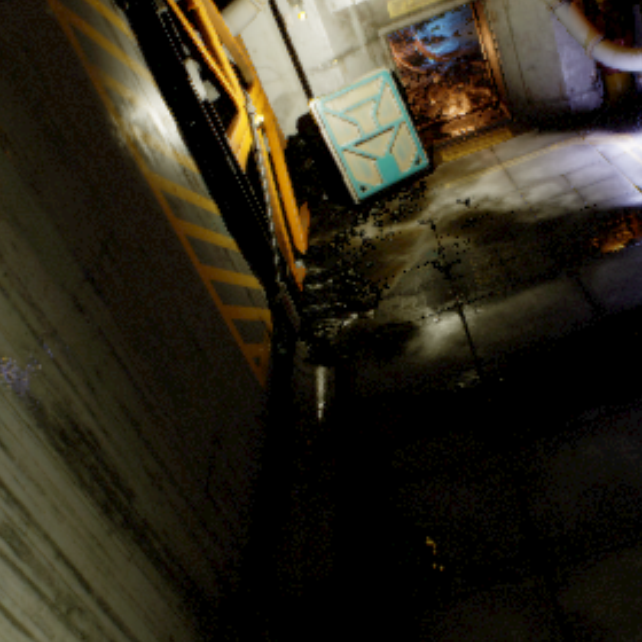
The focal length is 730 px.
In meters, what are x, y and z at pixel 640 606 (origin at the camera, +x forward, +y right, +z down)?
(4.93, 2.30, 2.05)

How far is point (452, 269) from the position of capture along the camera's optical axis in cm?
1040

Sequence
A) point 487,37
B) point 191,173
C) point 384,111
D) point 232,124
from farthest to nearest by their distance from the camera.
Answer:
point 487,37
point 384,111
point 232,124
point 191,173

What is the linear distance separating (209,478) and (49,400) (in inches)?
72.1

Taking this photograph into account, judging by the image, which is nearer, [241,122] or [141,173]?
[141,173]

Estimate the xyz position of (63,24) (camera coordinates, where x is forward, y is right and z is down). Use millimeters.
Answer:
(6109, -1943, -2291)

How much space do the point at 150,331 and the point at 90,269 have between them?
72cm

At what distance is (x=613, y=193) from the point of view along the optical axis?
34.2ft

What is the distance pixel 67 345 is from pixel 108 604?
148 centimetres

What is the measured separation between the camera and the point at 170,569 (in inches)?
183

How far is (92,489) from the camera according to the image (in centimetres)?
419

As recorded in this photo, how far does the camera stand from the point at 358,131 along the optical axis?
44.4 feet

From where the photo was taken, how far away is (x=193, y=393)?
5952 millimetres

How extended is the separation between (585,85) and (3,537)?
13.1 meters

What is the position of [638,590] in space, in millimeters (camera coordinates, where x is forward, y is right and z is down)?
(5041, 2334, 1977)

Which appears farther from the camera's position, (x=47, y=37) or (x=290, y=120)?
(x=290, y=120)

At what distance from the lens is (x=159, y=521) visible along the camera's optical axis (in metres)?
4.73

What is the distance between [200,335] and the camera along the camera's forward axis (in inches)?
257

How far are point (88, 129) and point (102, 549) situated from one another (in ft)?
10.6

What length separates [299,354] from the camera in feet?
31.1

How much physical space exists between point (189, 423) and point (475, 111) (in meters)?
12.4

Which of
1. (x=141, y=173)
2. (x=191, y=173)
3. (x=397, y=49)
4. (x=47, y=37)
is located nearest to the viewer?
(x=47, y=37)

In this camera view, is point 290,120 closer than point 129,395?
No
